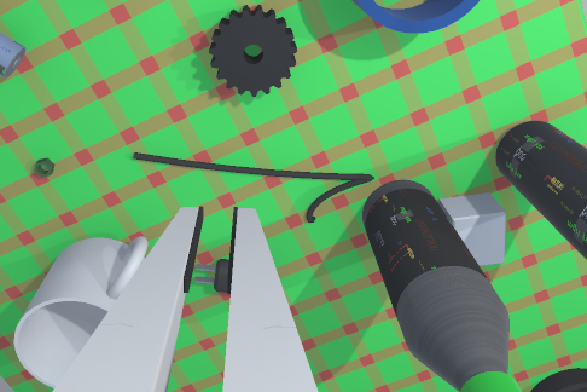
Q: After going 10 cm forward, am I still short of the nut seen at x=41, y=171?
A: Yes.
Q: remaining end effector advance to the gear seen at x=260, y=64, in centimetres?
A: 21.5 cm forward.
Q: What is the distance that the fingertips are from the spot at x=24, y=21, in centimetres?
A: The fingertips are 28.5 cm from the spot at x=24, y=21.
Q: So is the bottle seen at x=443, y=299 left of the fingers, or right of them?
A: Right, that's it.
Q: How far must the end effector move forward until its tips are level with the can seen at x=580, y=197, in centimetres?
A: The can seen at x=580, y=197: 13.6 cm.
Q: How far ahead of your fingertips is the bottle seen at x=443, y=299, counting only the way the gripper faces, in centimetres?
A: Something like 10.4 cm.
